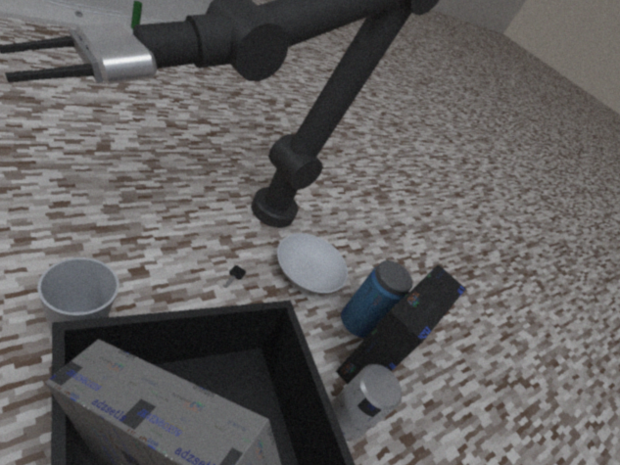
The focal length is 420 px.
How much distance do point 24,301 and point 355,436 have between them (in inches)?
20.01

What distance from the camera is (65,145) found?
0.83 m

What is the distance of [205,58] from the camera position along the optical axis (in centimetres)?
49.7

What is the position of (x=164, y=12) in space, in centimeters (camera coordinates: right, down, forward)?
(-48.1, -72.6, 137.9)

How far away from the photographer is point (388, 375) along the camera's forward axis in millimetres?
589

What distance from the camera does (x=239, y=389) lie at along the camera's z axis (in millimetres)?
617

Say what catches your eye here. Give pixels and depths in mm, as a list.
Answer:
- cup [77, 290]: 576 mm
- can [366, 400]: 555 mm
- jar [376, 298]: 705 mm
- bowl [311, 263]: 861 mm

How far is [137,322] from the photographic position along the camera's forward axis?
1.644 ft

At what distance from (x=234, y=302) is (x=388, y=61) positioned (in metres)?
1.79

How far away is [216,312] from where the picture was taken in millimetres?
553

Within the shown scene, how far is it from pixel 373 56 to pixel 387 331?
45.0 centimetres

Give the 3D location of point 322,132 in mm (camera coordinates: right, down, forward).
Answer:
(24, -186, 777)

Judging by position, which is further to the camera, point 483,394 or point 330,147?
point 330,147

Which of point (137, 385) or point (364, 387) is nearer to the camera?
point (137, 385)

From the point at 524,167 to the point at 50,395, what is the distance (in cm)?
185.8

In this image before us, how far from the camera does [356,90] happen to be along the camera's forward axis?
2.422ft

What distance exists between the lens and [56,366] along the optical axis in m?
0.43

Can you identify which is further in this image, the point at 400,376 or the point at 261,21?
the point at 400,376
